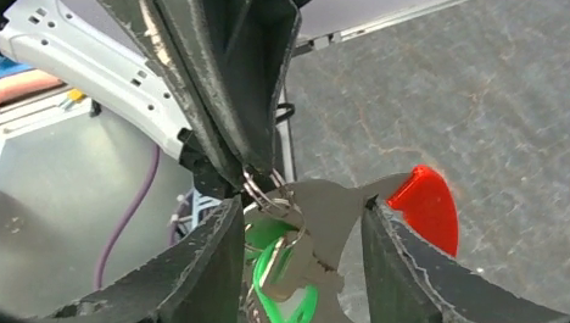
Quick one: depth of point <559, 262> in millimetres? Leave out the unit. 451
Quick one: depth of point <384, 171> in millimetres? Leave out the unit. 572
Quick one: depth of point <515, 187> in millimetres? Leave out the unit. 506
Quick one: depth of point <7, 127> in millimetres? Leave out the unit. 869
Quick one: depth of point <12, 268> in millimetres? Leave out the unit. 675
